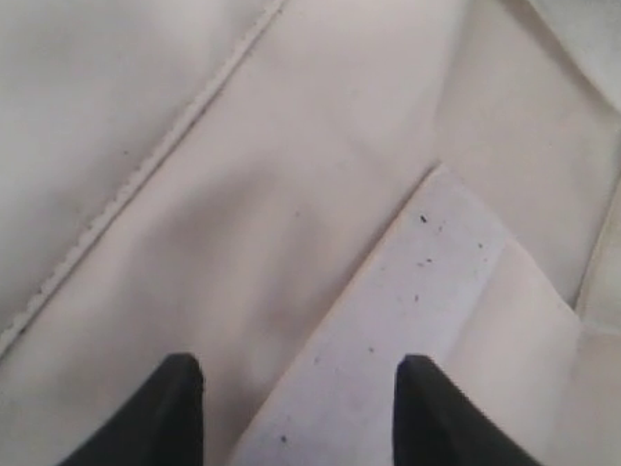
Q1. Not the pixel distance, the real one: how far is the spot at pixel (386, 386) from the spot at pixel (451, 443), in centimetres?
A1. It comes to 5.4 cm.

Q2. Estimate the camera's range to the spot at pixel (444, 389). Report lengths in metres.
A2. It's 0.105 m away.

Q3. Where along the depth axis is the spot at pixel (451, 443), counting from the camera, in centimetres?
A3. It's roughly 8.8 cm from the lens.

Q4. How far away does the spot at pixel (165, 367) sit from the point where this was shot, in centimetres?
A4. It's 10.7 cm away.

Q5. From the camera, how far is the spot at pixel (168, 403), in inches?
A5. It's 3.8 in away.

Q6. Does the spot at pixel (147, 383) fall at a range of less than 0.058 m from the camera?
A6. no

